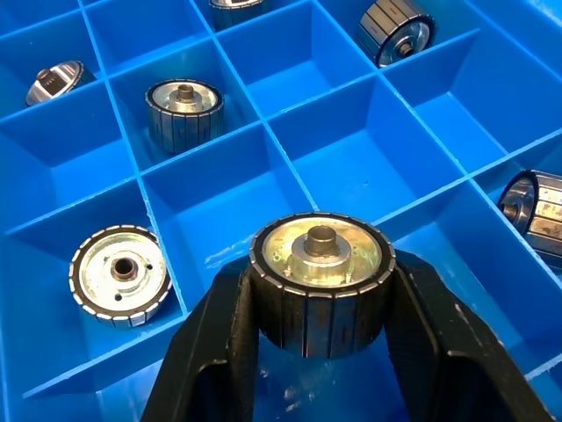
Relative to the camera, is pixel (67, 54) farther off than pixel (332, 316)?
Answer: yes
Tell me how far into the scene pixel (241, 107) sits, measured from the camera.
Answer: 159mm
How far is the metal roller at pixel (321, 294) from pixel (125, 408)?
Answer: 90mm
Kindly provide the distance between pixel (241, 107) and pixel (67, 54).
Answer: 107mm
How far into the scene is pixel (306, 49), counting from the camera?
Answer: 185mm
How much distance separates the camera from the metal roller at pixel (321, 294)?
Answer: 78mm
